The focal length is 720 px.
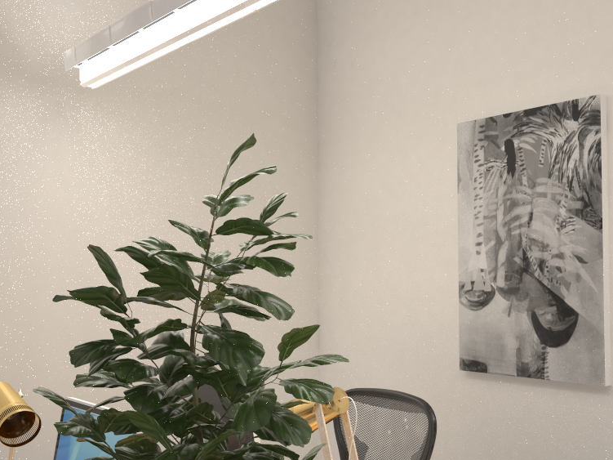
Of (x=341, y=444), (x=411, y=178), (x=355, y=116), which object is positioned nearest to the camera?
(x=341, y=444)

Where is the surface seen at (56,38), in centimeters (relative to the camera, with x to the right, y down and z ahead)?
(-114, -87, 337)

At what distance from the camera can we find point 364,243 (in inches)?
158

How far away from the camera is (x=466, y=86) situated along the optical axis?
352cm

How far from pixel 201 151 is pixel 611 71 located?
2014 millimetres

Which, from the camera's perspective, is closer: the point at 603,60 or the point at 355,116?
the point at 603,60

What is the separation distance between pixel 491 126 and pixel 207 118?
1.48 meters

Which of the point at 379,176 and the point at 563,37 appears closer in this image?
the point at 563,37

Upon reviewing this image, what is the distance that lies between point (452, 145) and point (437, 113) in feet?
0.64

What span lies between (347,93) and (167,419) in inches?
129

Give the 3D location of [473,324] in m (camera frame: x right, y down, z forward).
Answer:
(0.78, 0.44, 3.37)

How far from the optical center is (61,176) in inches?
132

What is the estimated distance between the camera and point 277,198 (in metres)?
1.24

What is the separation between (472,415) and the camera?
3401 mm

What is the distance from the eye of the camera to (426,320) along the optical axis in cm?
365

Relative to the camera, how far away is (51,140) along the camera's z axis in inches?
131

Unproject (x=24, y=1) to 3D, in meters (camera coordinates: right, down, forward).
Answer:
(-1.25, -1.01, 3.29)

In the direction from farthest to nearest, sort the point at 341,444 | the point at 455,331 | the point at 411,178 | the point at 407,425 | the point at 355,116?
the point at 355,116
the point at 411,178
the point at 455,331
the point at 341,444
the point at 407,425

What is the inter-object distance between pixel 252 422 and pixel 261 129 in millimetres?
3200

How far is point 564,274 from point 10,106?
2495mm

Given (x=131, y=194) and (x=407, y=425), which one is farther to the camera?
(x=131, y=194)

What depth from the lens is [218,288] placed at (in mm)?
1222

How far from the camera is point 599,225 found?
9.55 feet
